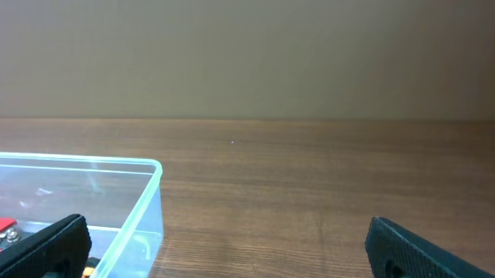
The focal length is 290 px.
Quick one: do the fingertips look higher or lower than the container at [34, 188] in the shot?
lower

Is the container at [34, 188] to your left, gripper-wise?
yes

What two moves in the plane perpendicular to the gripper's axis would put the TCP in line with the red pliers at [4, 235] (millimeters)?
left: 264, down: 184

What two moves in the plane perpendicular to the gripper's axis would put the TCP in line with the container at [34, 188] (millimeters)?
left: 240, down: 143

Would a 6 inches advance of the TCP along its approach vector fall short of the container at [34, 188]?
yes

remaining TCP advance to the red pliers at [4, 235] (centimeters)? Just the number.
17.5

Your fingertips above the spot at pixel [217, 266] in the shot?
yes

